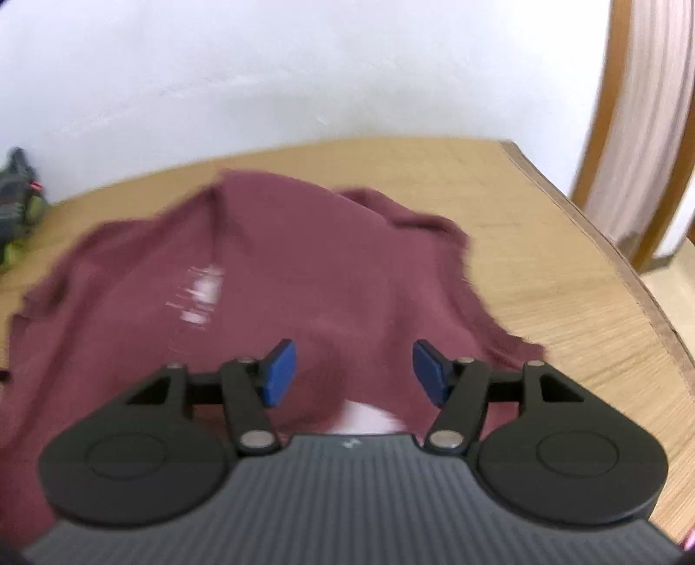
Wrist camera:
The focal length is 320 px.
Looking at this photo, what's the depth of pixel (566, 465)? 1.8 inches
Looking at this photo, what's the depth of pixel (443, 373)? 4.0 inches
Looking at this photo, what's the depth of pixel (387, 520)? 1.6 inches
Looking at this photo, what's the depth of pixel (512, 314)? 11.1 inches
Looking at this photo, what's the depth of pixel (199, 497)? 1.7 inches
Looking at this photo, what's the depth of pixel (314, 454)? 2.3 inches
